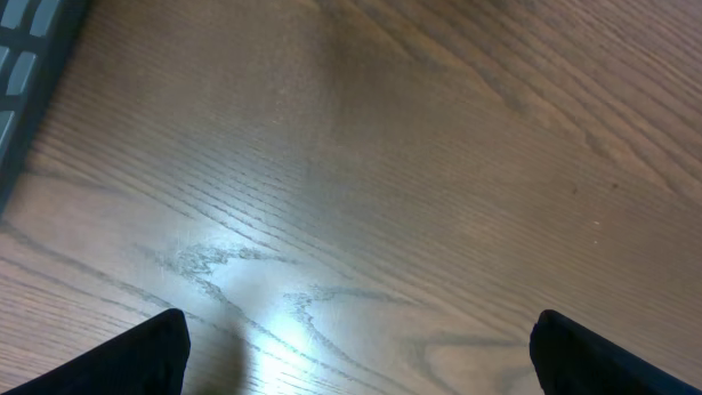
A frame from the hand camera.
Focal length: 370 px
Q: How far is point (475,143) away from point (34,329)?
Options: 383 millimeters | 215 millimeters
A: 383 millimeters
Q: Work out how far point (34,329) is from the camera's viewpoint.
Options: 81 millimeters | 192 millimeters | 125 millimeters | 296 millimeters
A: 296 millimeters
Q: Could you estimate how far point (236,299) is from the camera?
Options: 3031 millimeters | 307 millimeters | 659 millimeters | 1413 millimeters
A: 307 millimeters
Q: Is the distance from the camera to point (586,324) smaller than the distance from the camera to point (58,127)?
Options: Yes | No
A: No
